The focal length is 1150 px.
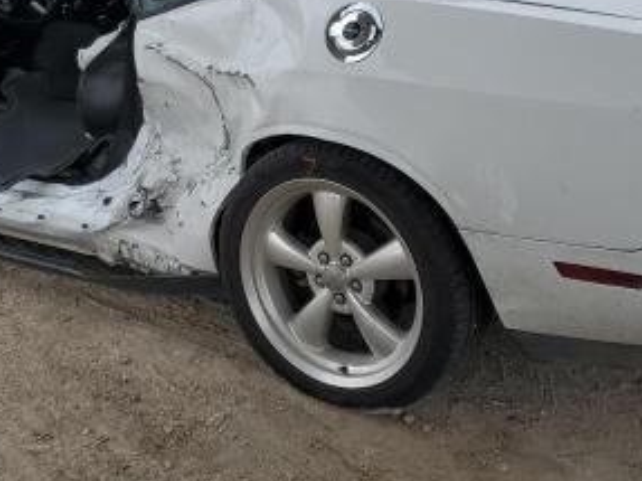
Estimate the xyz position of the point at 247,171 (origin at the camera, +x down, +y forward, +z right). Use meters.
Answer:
(-0.19, 3.06, -0.20)

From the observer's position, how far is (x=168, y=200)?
10.7 feet

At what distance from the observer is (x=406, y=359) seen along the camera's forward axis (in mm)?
2963

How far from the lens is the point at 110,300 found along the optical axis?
3.82 meters

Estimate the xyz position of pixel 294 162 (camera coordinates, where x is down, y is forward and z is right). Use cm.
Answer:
(-20, 289, -7)

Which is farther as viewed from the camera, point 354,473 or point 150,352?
point 150,352

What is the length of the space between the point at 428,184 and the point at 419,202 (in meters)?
0.08

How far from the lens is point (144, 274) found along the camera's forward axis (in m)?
3.39

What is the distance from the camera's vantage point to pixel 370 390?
10.0 ft

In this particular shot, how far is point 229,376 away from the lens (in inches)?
132

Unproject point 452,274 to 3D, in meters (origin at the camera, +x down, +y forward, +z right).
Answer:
(0.08, 2.76, 0.31)

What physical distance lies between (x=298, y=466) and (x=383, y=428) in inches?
11.1

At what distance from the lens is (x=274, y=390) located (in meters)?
3.27

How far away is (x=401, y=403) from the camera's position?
9.97 ft

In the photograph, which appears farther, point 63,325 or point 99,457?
point 63,325

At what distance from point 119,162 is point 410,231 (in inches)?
43.7

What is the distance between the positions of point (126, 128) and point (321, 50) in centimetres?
89

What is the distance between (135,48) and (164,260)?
619 mm

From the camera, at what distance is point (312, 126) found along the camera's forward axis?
283cm

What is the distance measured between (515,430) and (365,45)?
1112mm
